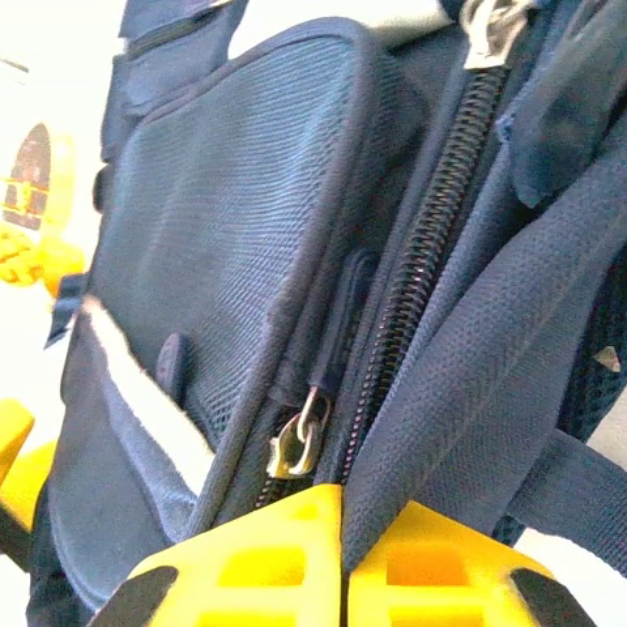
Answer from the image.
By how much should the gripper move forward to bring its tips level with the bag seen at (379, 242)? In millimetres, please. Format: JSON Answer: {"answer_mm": 34}
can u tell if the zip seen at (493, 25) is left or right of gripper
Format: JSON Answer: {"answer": "right"}
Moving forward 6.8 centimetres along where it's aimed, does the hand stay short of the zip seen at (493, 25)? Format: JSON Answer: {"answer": false}
